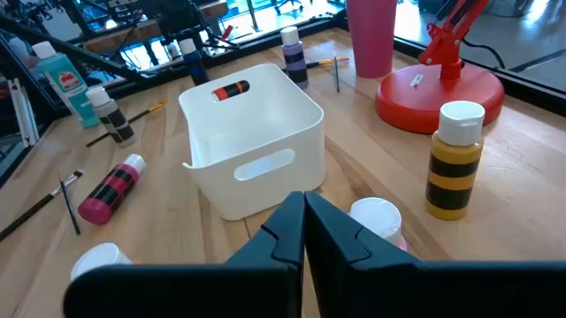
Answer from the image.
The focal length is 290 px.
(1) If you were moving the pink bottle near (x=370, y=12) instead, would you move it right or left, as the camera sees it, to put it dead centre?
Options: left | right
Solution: left
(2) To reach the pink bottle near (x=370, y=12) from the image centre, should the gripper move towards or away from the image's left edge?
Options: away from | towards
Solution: away from
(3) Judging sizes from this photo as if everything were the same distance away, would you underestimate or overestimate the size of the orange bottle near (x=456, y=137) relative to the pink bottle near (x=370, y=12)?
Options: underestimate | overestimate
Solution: overestimate
